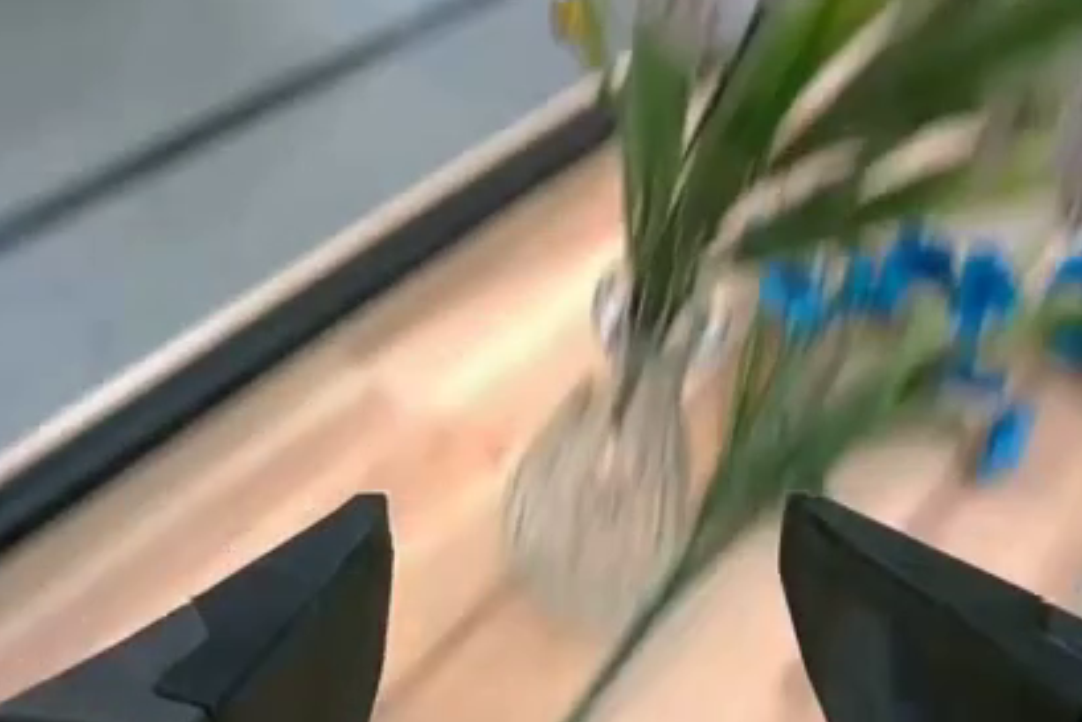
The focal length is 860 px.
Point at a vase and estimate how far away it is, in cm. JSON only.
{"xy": [596, 495], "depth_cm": 34.5}
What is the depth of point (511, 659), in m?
0.309
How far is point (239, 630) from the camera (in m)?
0.069
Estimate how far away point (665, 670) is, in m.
0.308
